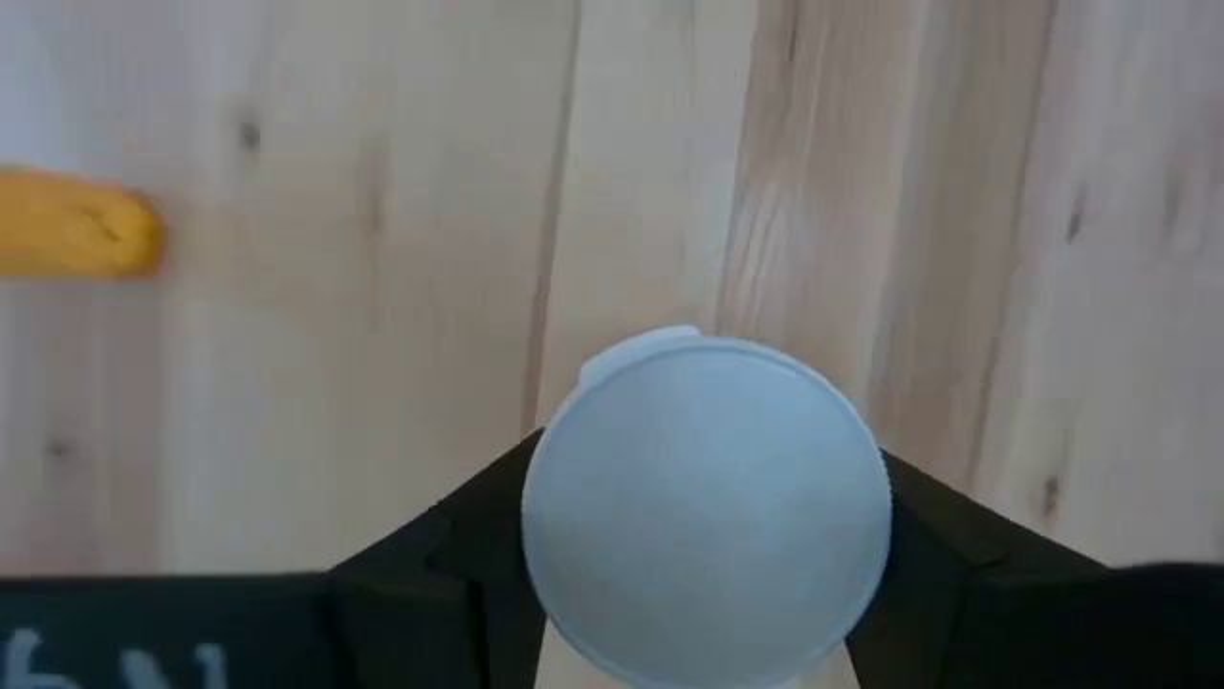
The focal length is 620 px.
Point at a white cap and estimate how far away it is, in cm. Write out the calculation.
Pixel: (708, 500)
Edge pixels: (523, 508), (890, 508)
Size in the image = 890 - 523 = 367 px
Real size ≈ 4.5 cm
Distance = focal length × real size / size in the image = 620 × 4.5 / 367 = 7.6 cm
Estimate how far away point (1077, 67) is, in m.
0.163
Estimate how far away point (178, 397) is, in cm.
15.8
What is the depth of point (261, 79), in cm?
15.2
